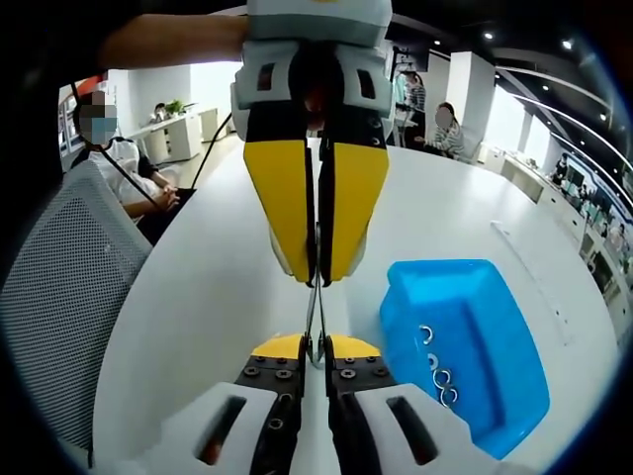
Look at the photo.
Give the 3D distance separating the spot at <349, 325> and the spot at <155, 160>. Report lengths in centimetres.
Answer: 392.9 cm
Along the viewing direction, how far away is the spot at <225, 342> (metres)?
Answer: 0.141 m
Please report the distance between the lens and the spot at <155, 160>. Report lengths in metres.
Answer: 2.551 m
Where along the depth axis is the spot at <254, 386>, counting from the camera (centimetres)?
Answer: 5.8 cm
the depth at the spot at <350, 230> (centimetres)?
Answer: 6.5 cm
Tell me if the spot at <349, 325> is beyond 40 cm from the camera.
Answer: nope
